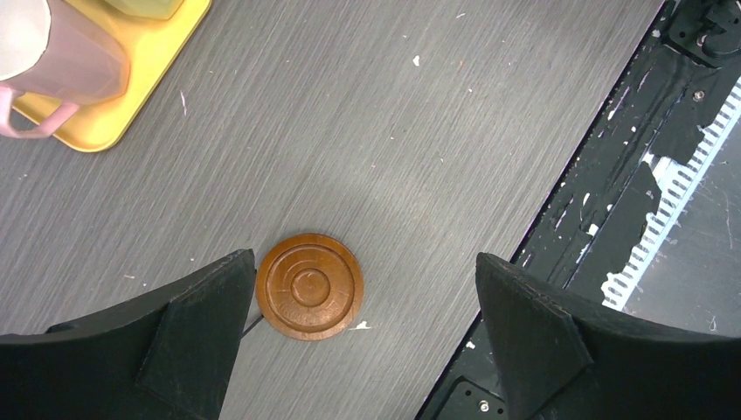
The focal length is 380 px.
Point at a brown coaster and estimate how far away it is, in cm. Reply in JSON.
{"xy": [309, 276], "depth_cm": 38.6}
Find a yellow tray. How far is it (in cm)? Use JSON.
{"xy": [153, 39], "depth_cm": 37.5}
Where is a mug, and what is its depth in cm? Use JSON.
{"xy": [65, 63], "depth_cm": 28.8}
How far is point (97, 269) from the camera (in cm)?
38.6
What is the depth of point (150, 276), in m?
0.39
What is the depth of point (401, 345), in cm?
39.9
